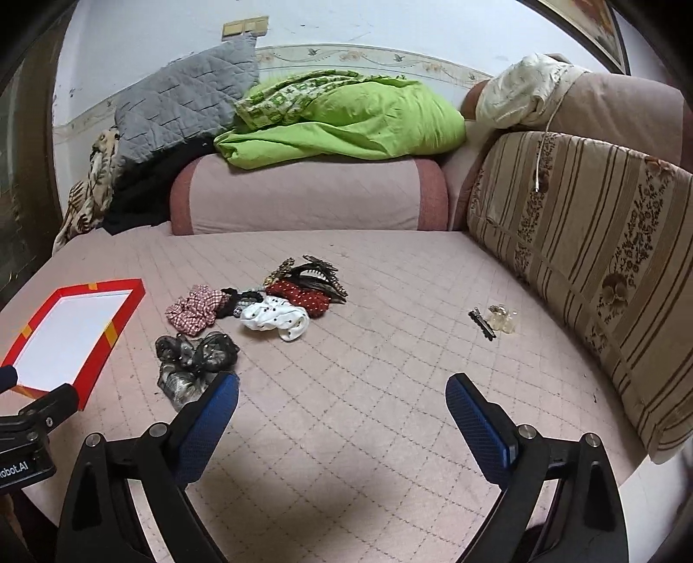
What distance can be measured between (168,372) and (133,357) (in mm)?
119

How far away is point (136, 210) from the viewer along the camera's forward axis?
0.62 m

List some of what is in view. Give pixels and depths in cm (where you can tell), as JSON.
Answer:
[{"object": "striped floral cushion", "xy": [584, 260]}, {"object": "green blanket", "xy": [346, 121], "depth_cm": 58.1}, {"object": "grey quilt", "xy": [181, 103], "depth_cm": 55.1}, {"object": "pink bolster", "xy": [302, 194], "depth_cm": 62.6}]

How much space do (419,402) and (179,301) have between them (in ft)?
1.08

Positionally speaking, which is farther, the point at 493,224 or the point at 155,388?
the point at 493,224

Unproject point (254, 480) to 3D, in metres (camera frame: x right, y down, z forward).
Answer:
(-0.072, 0.149, 0.173)

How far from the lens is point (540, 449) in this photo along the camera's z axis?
5.3 centimetres

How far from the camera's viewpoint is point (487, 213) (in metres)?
0.57

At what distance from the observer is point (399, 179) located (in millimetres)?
640

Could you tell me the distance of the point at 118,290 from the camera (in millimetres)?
339

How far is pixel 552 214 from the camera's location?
1.168 feet

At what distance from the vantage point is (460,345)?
0.32 meters

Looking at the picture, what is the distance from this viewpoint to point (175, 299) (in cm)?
37.4

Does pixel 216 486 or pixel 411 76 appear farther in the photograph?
pixel 411 76

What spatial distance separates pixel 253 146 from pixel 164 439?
2.210 ft

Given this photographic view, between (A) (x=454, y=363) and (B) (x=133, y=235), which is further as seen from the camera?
(B) (x=133, y=235)

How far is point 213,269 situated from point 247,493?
1.302 feet

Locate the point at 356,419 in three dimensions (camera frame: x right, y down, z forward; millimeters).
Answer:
(14, 113, 232)
